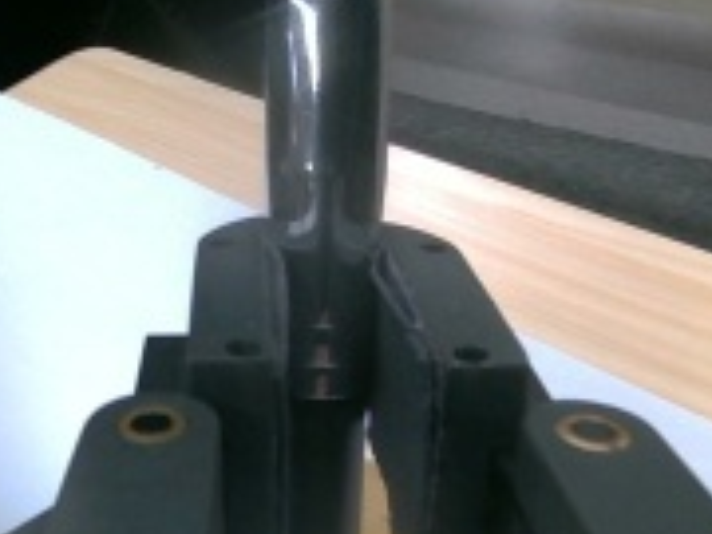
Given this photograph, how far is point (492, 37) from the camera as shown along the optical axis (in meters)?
1.632

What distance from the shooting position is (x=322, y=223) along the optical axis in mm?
82

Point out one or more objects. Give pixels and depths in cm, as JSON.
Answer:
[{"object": "brush", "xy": [326, 148], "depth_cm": 8.1}]

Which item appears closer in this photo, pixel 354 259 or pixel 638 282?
pixel 354 259

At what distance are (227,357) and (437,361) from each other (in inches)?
0.68

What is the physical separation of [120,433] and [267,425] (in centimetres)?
1.2

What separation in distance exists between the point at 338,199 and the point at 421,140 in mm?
1634

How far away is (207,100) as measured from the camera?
1.696 feet

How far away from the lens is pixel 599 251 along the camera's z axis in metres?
0.395

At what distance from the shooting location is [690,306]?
0.368 metres

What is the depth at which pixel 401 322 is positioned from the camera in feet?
0.261

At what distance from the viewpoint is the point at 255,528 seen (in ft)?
0.243

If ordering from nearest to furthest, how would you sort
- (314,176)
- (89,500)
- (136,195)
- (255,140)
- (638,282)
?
(89,500) → (314,176) → (638,282) → (136,195) → (255,140)

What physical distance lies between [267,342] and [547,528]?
0.083 ft

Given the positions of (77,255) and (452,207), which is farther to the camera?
(452,207)

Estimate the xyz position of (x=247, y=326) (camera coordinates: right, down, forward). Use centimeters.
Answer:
(-0.9, 0.5, 7.2)

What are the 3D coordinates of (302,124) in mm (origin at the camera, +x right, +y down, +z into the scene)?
(-5, -13, 80)

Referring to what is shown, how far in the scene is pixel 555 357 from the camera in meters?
0.324
